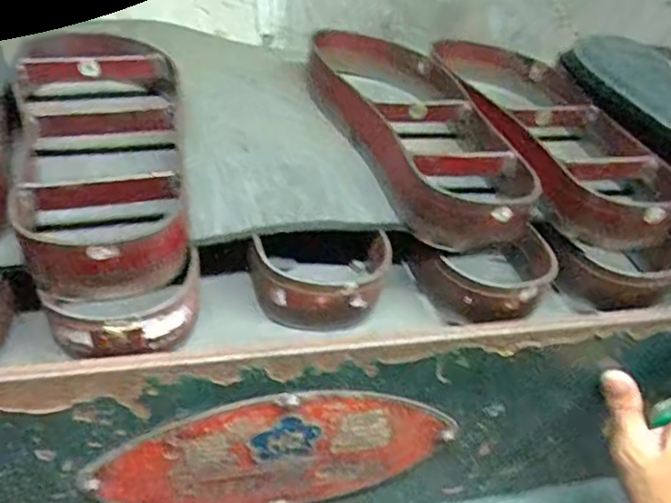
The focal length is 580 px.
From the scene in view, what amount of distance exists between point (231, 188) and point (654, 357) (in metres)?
0.381

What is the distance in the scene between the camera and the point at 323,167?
0.416 metres

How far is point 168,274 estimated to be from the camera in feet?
1.050

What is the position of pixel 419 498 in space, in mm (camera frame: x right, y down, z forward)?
(68, 198, 465)

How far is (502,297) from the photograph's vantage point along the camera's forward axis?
37.2cm

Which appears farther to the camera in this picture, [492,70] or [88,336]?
[492,70]

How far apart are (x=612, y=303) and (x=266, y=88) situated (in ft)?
1.073

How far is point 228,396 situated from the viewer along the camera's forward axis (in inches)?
12.92

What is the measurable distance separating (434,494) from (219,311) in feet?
0.786

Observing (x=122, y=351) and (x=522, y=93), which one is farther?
(x=522, y=93)

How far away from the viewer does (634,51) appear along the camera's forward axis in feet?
1.777

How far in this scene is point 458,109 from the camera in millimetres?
464

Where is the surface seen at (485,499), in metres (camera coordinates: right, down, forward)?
(0.124, 0.205, 0.477)

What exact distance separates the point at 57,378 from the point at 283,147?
0.219 m

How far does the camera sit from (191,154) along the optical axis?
0.403m

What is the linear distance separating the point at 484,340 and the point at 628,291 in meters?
0.123

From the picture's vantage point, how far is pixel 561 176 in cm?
39.4

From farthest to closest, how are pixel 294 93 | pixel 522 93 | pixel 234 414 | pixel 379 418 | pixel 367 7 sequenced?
pixel 367 7
pixel 522 93
pixel 294 93
pixel 379 418
pixel 234 414

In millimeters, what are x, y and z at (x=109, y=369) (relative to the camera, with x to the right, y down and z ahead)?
(-117, 61, 299)

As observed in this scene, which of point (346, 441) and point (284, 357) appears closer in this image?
point (284, 357)

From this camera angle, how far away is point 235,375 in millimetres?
318

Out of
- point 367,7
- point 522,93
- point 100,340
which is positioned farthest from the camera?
point 367,7

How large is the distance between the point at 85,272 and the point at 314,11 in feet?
4.229
